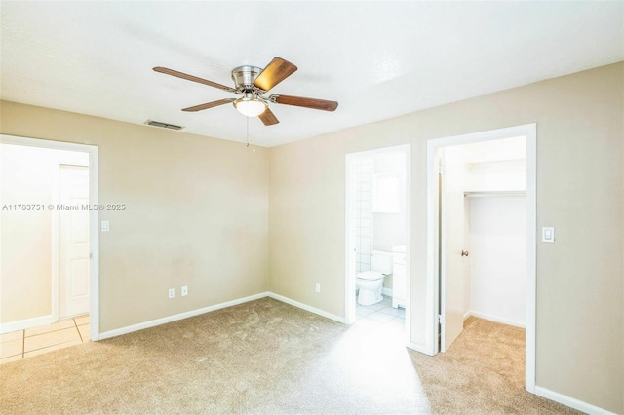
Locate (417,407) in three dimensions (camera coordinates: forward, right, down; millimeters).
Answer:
(2158, 781, 1480)

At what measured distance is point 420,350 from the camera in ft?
9.72

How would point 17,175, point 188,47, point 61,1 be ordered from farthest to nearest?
point 17,175 > point 188,47 > point 61,1

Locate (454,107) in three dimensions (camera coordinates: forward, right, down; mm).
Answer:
(2742, 1341, -938)

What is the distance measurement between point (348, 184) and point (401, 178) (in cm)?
140

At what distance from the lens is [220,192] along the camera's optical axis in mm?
4273

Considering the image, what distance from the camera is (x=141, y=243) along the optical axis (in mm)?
3551

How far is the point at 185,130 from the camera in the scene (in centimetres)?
379

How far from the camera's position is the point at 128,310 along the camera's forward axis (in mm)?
3443

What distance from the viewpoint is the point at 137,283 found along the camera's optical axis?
352cm

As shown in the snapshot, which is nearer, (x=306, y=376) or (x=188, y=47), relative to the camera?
(x=188, y=47)

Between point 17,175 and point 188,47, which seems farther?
point 17,175

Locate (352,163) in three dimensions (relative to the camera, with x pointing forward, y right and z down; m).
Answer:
(3.68, 0.51, -0.56)

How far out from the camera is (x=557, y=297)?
222 centimetres

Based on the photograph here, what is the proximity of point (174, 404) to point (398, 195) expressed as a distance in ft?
12.8

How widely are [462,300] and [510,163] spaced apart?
1793 mm

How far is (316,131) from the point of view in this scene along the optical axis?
3787 mm

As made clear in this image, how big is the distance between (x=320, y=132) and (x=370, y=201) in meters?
1.74

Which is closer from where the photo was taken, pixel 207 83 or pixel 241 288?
pixel 207 83

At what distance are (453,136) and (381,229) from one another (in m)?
2.42

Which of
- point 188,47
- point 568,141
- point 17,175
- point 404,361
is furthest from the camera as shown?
point 17,175

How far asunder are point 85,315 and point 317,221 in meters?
3.51

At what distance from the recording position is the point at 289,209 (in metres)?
4.48
